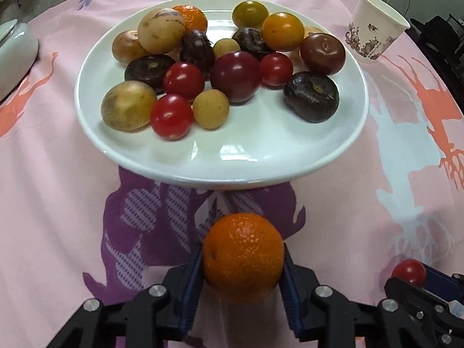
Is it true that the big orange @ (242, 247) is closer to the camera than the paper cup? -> yes
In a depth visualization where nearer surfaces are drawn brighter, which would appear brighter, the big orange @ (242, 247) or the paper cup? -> the big orange
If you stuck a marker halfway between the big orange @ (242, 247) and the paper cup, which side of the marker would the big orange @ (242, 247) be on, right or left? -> left
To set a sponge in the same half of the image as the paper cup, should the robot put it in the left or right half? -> right
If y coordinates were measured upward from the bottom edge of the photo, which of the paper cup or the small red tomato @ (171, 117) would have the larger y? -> the paper cup
